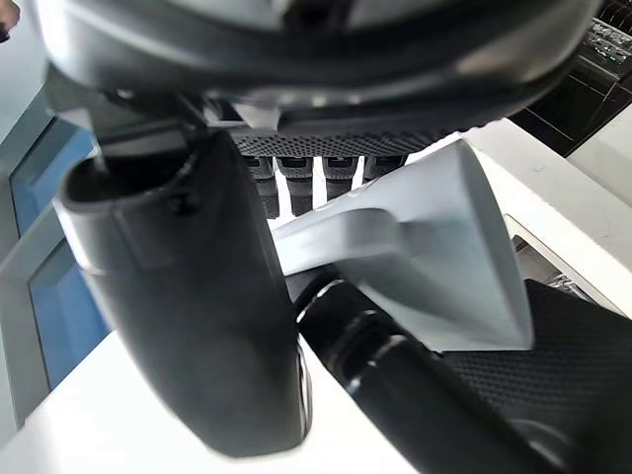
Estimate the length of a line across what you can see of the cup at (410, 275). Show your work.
True span ≈ 6.0 cm
Edge pixels: (365, 185), (448, 351)
Span in the image = √((448 − 365)² + (351 − 185)²) = 186 px
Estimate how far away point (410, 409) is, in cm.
6.4
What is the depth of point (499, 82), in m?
0.049
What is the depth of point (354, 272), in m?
0.089
